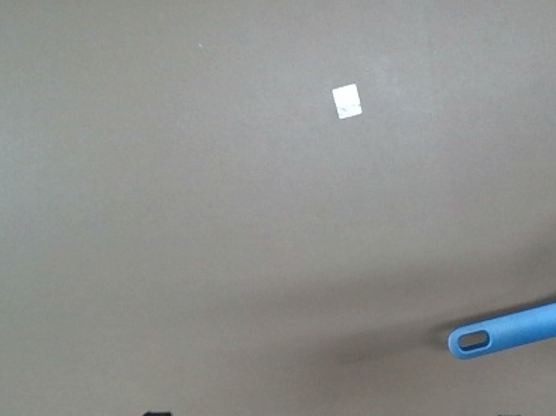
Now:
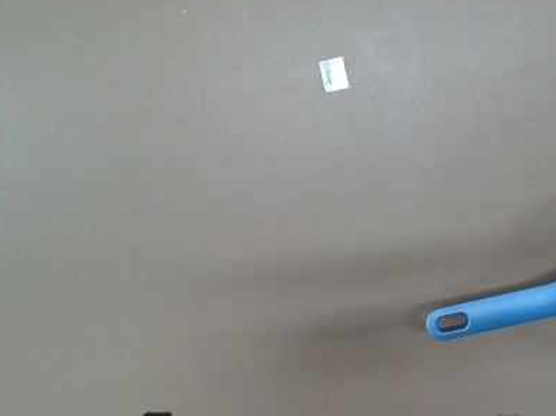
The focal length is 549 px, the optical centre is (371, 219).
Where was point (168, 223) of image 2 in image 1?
[188, 251]
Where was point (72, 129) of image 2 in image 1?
[93, 162]
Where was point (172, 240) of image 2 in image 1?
[193, 268]
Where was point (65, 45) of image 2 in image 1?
[85, 82]
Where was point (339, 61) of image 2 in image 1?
[352, 88]
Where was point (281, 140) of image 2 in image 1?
[297, 166]
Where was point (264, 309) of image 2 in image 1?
[285, 334]
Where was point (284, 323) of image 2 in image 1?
[305, 347]
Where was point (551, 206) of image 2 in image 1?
out of view
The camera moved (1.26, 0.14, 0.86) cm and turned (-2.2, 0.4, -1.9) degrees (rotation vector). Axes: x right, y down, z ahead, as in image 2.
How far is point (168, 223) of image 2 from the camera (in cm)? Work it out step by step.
In image 1: (188, 251)
Lens distortion: small
Corrected for the turn = (188, 251) rotated by (2.2, -0.4, 1.9) degrees = (183, 224)
Parallax in x = 183 - 168 = 15 px
Pixels from centre = 183 - 371 = -188 px
Depth = (focal length · move right - pixels from centre · move ahead) / parallax = (549 · 1.26 - (-188) · 0.86) / 15 = (691.74 - (-161.68)) / 15 = 853.42 / 15 = 56.9 cm
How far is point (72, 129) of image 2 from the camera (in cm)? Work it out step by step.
In image 1: (93, 162)
Lens distortion: small
Corrected for the turn = (93, 162) rotated by (2.2, -0.4, 1.9) degrees = (89, 131)
Parallax in x = 89 - 72 = 17 px
Pixels from centre = 89 - 371 = -282 px
Depth = (focal length · move right - pixels from centre · move ahead) / parallax = (549 · 1.26 - (-282) · 0.86) / 17 = (691.74 - (-242.52)) / 17 = 934.26 / 17 = 55.0 cm
